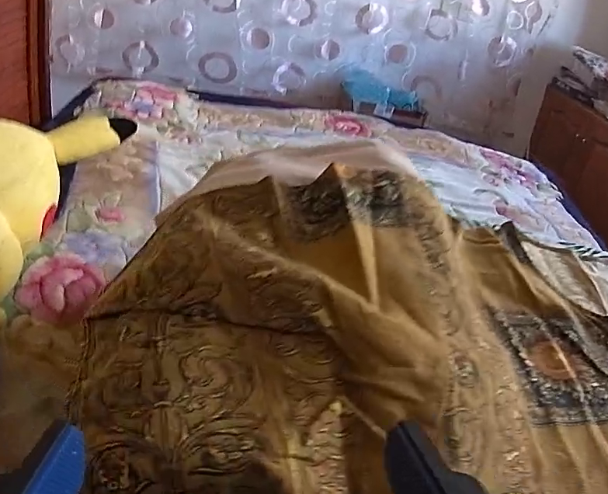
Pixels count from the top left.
1. Find the depth of the spot at 59,468. Measure in centimetres.
That's 8 centimetres.
2. Find the depth of the spot at 159,29. Measure in centimetres.
That's 171 centimetres.
3. Find the depth of the spot at 47,144. Measure in centimetres.
That's 53 centimetres.
4. Find the depth of the spot at 456,280. Measure in centimetres.
That's 25 centimetres.
5. Find the depth of the spot at 227,360. Measure in centimetres.
That's 18 centimetres.
6. Find the depth of the spot at 119,243. Measure in centimetres.
That's 60 centimetres.
7. What's the camera's distance to the spot at 438,155 (centimetres)?
Close to 131 centimetres.
